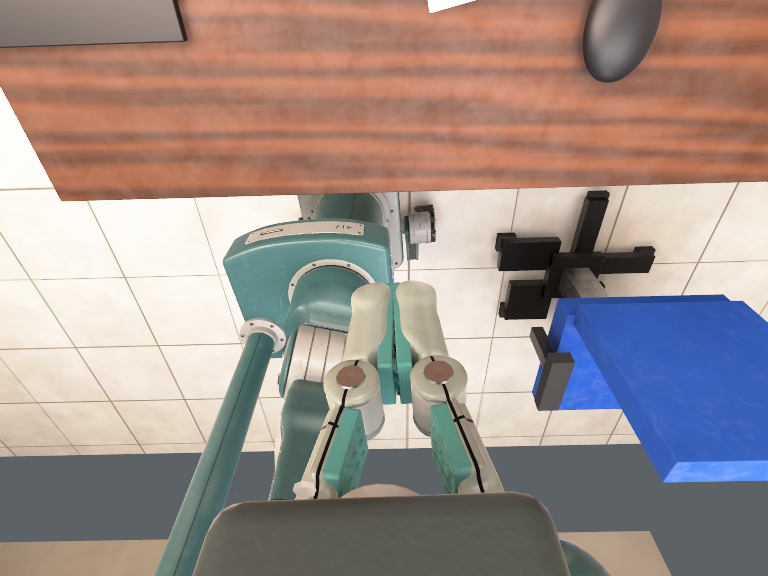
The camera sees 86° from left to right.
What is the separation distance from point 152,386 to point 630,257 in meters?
2.332

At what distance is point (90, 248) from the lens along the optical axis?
1.651 m

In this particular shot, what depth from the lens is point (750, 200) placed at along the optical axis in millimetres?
1541

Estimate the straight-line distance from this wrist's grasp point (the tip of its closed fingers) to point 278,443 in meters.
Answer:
0.405

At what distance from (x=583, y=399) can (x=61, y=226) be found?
6.614 feet

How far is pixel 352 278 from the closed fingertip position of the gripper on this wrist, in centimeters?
57.4

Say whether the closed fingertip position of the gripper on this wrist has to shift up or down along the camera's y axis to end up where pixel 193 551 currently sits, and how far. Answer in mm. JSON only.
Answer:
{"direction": "down", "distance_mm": 297}

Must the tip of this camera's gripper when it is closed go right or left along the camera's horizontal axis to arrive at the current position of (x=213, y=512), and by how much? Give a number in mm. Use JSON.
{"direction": "left", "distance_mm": 219}

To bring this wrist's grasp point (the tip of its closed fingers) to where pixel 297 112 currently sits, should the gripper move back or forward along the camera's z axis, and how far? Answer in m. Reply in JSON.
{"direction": "forward", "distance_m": 0.475}

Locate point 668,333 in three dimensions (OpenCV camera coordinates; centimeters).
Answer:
(70.3, 11.2, 101.5)

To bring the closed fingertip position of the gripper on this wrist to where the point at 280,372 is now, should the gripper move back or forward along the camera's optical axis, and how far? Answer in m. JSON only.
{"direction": "forward", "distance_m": 0.450}

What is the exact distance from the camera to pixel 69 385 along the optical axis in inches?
84.18

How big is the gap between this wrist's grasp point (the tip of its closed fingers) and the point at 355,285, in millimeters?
565

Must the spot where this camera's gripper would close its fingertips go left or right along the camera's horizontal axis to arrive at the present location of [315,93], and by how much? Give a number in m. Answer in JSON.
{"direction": "left", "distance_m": 0.100}

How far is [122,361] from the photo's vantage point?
2035 mm

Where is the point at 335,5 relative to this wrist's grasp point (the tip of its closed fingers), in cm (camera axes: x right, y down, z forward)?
(-6.5, -36.8, 40.0)

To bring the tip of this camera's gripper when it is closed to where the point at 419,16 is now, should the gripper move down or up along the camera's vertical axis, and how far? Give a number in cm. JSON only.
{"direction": "up", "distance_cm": 35.9}

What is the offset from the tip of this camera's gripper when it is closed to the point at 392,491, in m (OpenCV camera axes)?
(-0.002, 0.010, -0.079)

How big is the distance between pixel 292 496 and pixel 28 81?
2.156 ft

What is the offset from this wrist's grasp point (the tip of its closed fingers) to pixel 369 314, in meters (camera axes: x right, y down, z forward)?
(-0.007, -0.003, -0.008)
